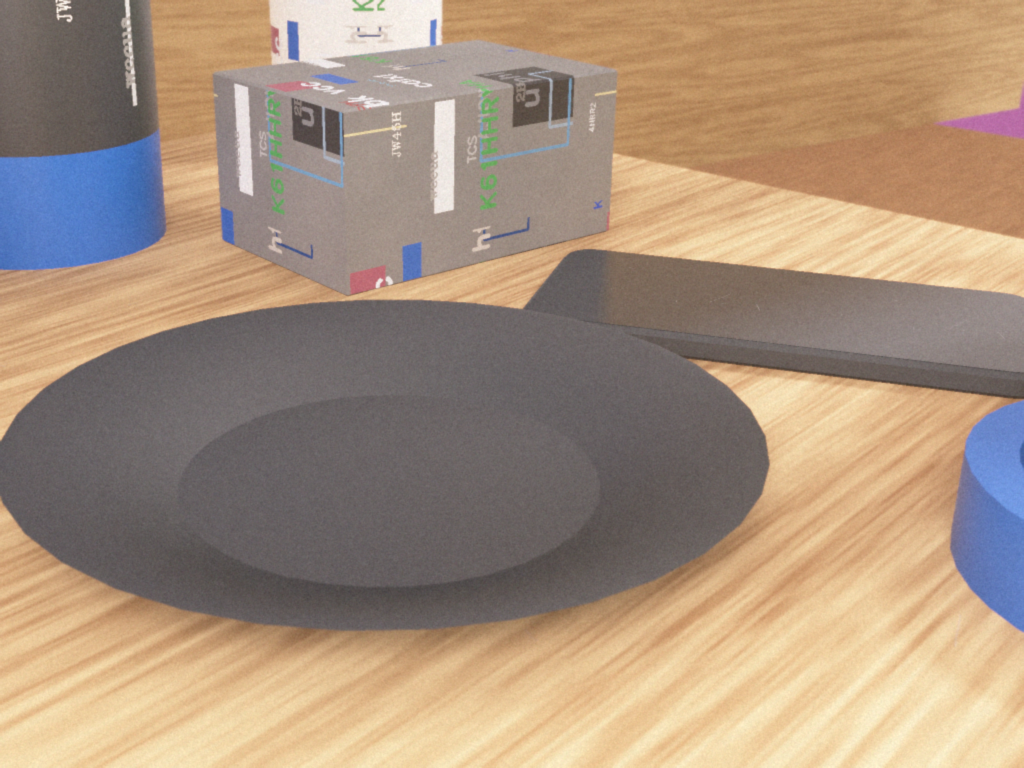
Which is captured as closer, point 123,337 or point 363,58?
point 123,337

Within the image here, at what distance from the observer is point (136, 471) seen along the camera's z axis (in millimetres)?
336

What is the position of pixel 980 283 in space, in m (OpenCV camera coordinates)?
(0.168, -0.036, 0.508)

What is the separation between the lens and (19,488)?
0.306m

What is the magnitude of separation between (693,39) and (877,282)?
12.803ft

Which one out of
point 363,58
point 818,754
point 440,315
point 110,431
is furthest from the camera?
point 363,58

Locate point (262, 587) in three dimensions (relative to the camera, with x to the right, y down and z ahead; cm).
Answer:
(-5.0, 4.1, 28.4)

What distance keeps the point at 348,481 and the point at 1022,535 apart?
15.4cm

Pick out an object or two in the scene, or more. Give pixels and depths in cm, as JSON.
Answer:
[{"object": "box", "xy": [412, 160], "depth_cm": 47.8}]

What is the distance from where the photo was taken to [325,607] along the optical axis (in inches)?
10.68

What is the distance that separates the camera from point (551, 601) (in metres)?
0.269

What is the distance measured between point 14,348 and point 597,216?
226 mm

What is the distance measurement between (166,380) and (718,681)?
17.5 cm

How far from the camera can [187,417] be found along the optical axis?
0.366m

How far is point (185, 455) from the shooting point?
35.2 centimetres

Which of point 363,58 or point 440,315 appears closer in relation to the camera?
point 440,315

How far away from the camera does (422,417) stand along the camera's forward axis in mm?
379

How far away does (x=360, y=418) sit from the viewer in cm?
37.7
